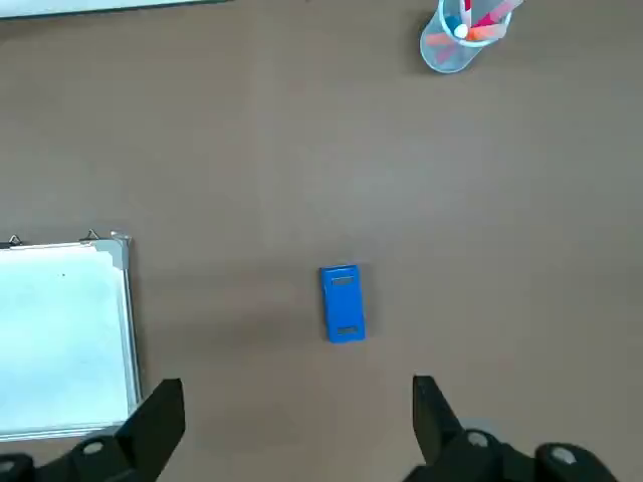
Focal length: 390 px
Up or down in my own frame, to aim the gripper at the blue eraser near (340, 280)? down
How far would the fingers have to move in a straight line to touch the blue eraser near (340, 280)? 39.4 centimetres
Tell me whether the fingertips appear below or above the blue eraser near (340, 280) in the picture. below
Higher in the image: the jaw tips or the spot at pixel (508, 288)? the spot at pixel (508, 288)
